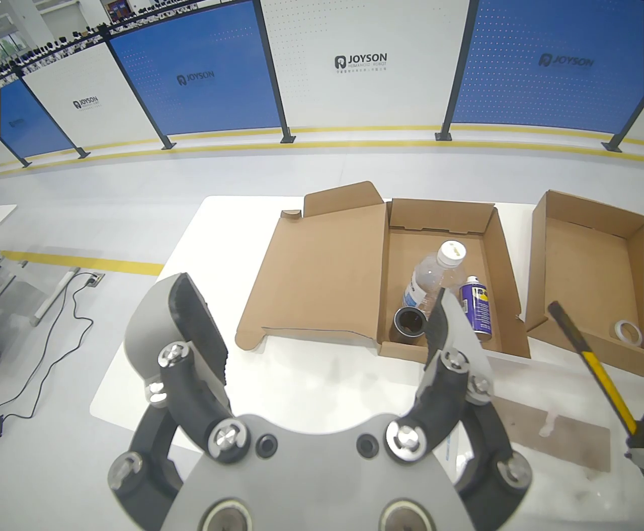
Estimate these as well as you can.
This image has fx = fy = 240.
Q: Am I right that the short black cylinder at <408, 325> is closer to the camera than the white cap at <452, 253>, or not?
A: No.
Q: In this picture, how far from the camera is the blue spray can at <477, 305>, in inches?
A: The camera is 15.5 inches from the blue spray can at <477, 305>.
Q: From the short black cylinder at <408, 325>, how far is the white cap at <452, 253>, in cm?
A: 13.7 centimeters or so.
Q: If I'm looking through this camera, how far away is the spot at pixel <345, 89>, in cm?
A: It's 200.6 centimeters away.
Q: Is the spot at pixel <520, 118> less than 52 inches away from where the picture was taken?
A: No.
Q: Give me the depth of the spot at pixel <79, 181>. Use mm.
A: Estimated at 2607 millimeters.
